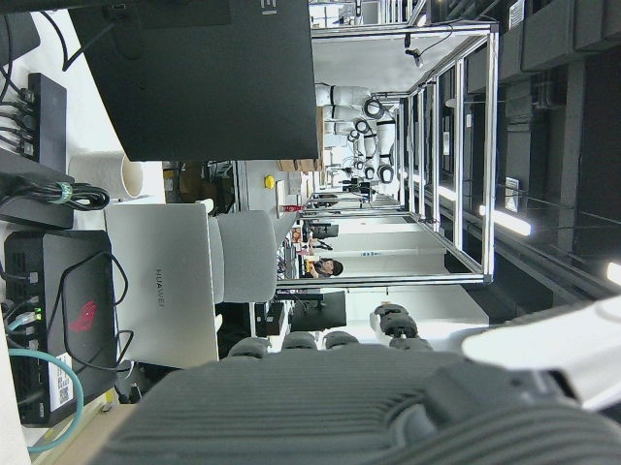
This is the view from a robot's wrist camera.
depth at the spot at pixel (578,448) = 62 mm
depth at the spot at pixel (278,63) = 630 mm
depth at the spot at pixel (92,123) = 780 mm
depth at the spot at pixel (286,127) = 702 mm
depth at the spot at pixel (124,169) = 763 mm
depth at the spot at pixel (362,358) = 108 mm
